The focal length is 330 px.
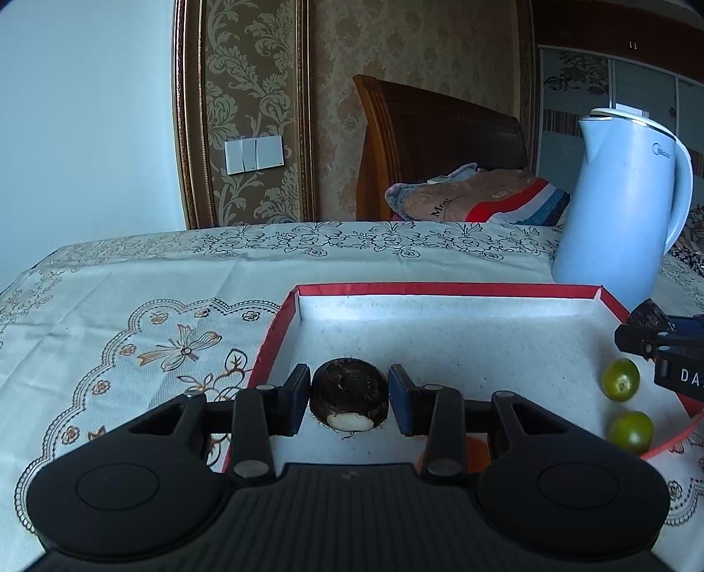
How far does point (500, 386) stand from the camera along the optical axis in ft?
0.705

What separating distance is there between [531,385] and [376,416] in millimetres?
150

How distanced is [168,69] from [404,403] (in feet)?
2.787

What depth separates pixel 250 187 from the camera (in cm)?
84.1

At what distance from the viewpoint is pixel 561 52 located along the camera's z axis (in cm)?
213.8

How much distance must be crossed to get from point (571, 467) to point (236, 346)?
25.3cm

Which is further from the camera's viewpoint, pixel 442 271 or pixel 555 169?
pixel 555 169

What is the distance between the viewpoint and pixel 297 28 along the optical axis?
0.724 meters

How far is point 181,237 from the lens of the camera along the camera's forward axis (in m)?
0.503

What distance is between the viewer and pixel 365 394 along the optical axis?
0.443ft

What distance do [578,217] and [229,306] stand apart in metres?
0.404

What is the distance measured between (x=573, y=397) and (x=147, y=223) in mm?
889

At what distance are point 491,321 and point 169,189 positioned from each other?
0.765 metres

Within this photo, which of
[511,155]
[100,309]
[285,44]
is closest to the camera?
[100,309]

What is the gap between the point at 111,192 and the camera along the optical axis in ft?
2.059

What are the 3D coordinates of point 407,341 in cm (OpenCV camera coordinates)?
(4.8, 3.9, 26.4)

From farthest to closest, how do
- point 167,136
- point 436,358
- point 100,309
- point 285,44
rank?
point 285,44, point 167,136, point 100,309, point 436,358

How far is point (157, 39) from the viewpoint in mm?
506

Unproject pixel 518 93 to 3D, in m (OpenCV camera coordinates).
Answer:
(1.344, -1.574, 2.005)

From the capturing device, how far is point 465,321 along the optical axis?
283 millimetres

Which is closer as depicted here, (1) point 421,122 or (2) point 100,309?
(2) point 100,309

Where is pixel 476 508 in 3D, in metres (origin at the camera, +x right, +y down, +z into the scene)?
(0.023, 0.039, 0.047)

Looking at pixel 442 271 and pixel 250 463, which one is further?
pixel 442 271
